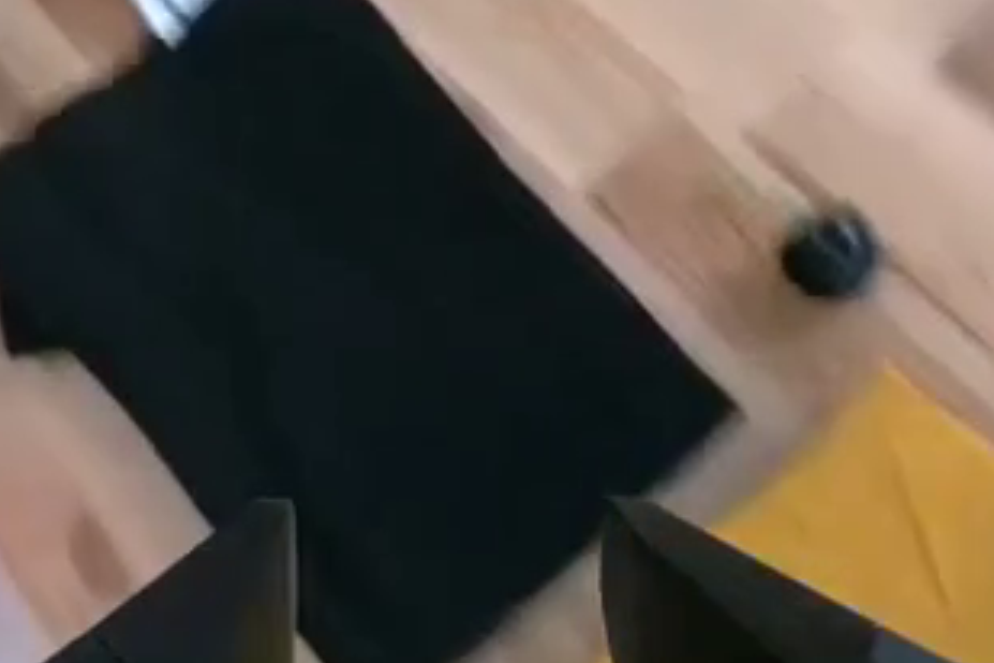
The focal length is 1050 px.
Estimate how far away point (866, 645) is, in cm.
7.2
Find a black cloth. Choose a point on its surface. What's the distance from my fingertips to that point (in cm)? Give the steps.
Where the fingertips would meet: at (464, 542), depth ≈ 10.9 cm
Black cloth: at (255, 230), depth ≈ 33.2 cm
Forward = object depth − fingertip depth = 33.2 − 10.9 = 22.3 cm
Right of the fingertips ≈ -4.4 cm
Down from the fingertips ≈ -6.1 cm
Straight-line distance = √(forward² + right² + down²) = √(22.3² + (-4.4)² + (-6.1)²) = 23.5 cm
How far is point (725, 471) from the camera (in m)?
0.291
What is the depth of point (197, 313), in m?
0.342
